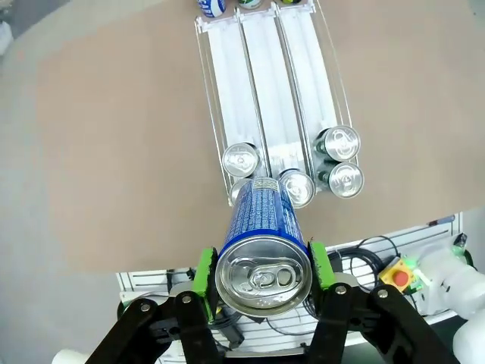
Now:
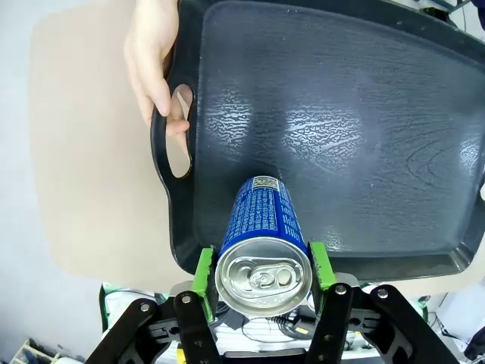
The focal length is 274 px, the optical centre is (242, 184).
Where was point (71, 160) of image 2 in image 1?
[73, 156]
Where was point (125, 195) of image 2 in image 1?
[117, 172]
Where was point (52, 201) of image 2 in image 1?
[61, 200]
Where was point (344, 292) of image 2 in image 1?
on the gripper
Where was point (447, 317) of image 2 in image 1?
out of view
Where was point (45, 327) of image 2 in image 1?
out of view
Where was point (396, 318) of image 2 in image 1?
on the gripper
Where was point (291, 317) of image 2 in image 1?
hidden
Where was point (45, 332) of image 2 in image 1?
out of view
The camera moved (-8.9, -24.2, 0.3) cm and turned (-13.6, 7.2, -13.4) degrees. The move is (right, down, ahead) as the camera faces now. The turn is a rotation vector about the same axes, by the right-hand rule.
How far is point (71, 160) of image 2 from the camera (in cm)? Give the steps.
In image 1: (73, 156)
Lens distortion: too large to triangulate
Depth by eye ≈ 46.9 cm
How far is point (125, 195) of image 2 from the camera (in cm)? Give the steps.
In image 1: (117, 172)
Lens distortion: too large to triangulate
Depth by eye ≈ 48.8 cm
